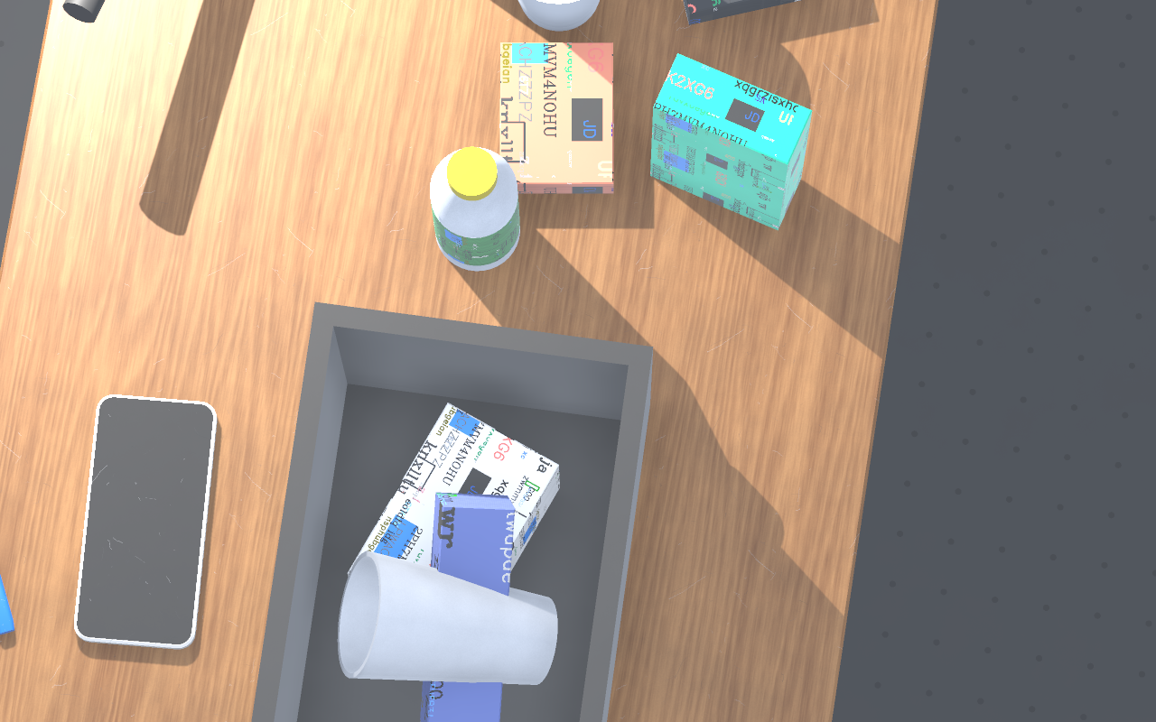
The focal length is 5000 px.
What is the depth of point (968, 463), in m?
3.767
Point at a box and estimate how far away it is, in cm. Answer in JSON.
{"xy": [558, 115], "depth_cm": 310.3}
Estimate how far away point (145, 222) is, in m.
3.117
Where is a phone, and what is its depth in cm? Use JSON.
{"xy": [145, 522], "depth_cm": 307.0}
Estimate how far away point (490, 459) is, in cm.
300.4
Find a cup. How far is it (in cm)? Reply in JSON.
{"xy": [440, 626], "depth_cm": 291.1}
